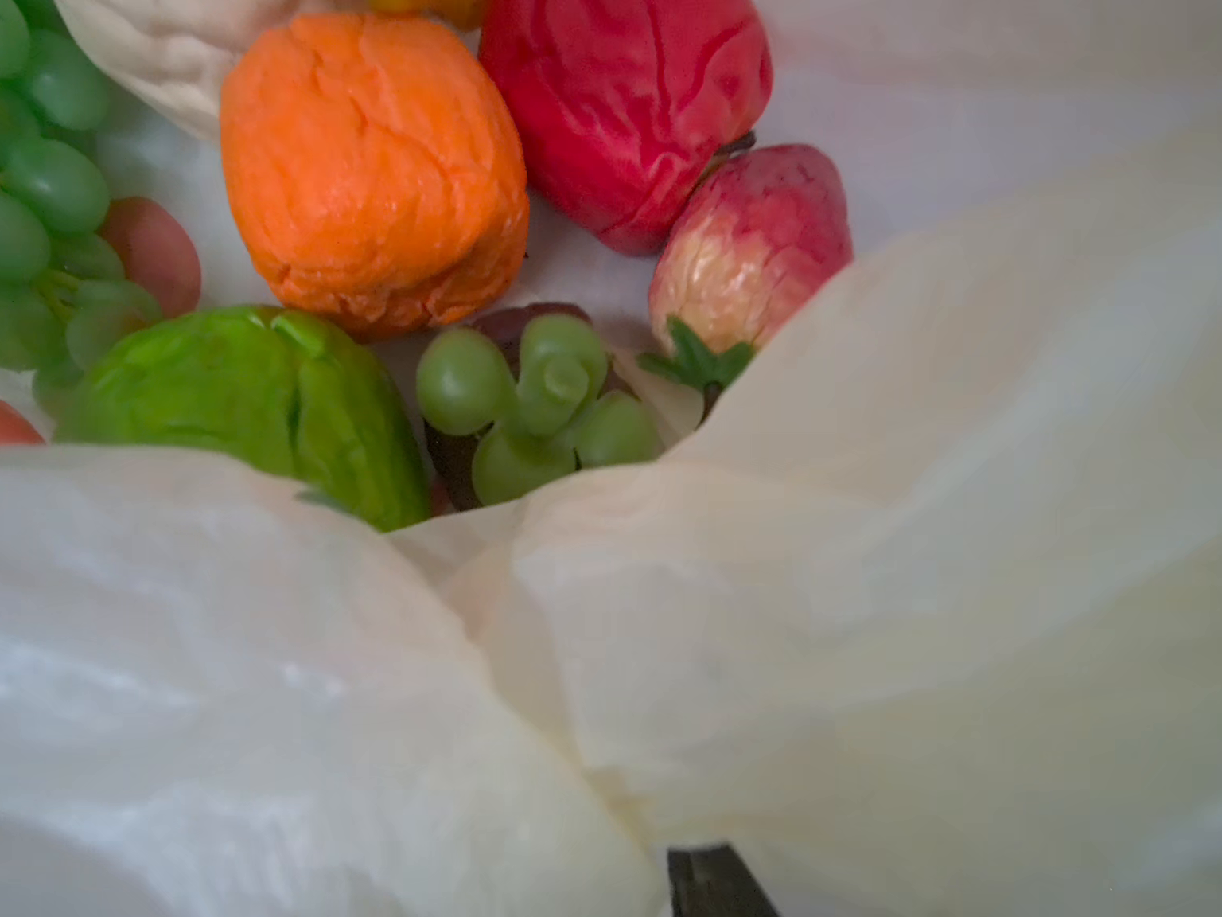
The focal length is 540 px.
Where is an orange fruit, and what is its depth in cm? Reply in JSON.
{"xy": [371, 150], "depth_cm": 10.9}
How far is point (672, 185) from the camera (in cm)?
13.8
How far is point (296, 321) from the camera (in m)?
0.122
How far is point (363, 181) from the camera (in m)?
0.109
